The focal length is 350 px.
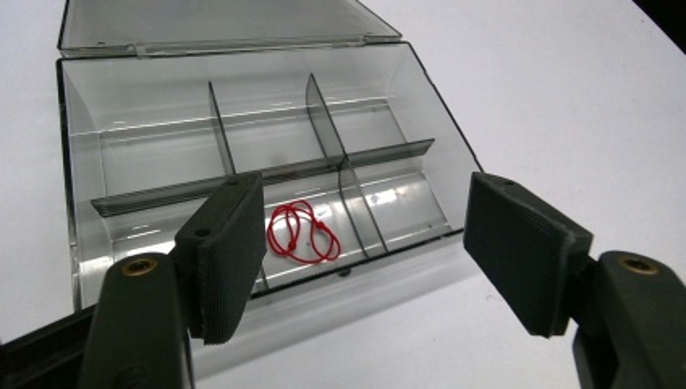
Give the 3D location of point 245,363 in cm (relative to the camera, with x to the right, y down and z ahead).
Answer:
(-4.3, 7.4, 15.3)

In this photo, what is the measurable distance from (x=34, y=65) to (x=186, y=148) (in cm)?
9.7

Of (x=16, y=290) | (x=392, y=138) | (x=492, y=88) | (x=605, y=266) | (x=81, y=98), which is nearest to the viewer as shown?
(x=605, y=266)

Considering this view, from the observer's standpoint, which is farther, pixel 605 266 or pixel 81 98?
pixel 81 98

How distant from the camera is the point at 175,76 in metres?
0.187

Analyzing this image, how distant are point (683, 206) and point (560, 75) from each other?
14.7 cm

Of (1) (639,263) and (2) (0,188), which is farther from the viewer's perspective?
(2) (0,188)

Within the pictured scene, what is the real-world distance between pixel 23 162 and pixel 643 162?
16.89 inches

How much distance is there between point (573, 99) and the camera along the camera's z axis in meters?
0.309

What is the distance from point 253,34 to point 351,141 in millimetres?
84

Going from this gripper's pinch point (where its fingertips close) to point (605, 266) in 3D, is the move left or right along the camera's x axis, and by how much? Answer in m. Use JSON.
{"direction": "right", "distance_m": 0.041}

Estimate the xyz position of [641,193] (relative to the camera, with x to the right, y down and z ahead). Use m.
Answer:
(0.236, -0.001, 0.276)

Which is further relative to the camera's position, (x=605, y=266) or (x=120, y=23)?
(x=120, y=23)

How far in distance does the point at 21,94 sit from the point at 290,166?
148 millimetres

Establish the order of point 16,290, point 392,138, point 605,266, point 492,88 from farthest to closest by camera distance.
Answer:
point 492,88
point 392,138
point 16,290
point 605,266

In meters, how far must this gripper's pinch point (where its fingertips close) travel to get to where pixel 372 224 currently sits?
0.089

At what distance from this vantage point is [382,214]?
0.205 m

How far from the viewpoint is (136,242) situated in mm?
164

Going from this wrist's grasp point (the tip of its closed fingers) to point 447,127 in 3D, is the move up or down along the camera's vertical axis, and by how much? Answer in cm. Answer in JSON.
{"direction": "up", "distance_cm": 4.0}

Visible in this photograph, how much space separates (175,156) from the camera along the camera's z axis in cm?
18.9

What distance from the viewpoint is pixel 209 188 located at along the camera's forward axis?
6.80 inches

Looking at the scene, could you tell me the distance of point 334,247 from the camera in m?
0.188

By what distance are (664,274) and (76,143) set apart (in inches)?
7.46

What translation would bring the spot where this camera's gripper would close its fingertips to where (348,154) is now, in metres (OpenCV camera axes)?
(-0.007, -0.024, 0.080)

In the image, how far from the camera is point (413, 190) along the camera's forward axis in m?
0.219

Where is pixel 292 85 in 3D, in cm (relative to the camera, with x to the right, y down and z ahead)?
(-3.3, -7.0, 22.4)

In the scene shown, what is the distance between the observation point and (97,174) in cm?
16.6
